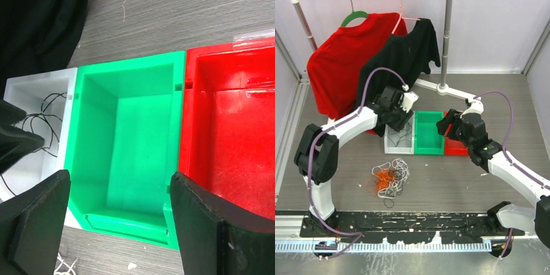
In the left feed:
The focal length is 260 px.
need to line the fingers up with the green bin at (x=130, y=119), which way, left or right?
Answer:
Right
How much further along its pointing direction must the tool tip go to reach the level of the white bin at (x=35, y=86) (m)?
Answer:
Around 0.185 m
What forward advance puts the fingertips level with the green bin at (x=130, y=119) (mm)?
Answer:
Around 155 mm
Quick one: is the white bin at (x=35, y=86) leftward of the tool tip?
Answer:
Yes
